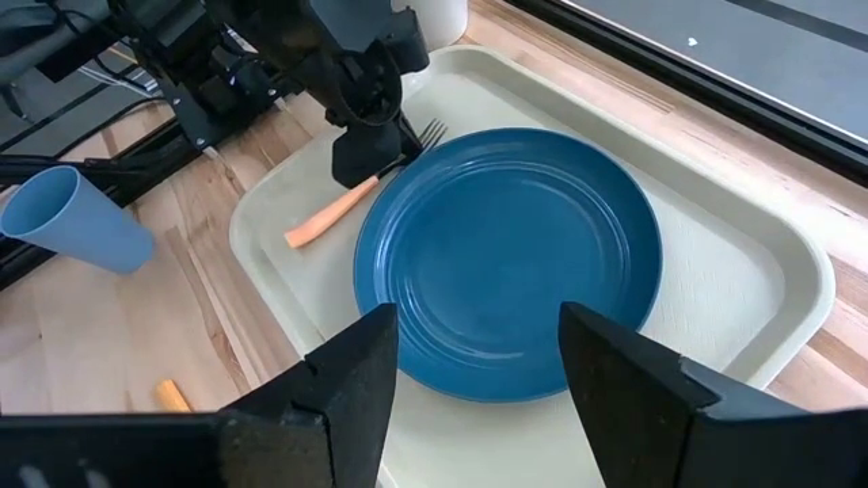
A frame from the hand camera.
- How far do I need to slide sideways to line up with the orange handle? Use millimetres. Count right as positive.
= -128
- How far forward is the orange handle, measured from the fingertips along where the gripper points? Use millimetres.
= 330
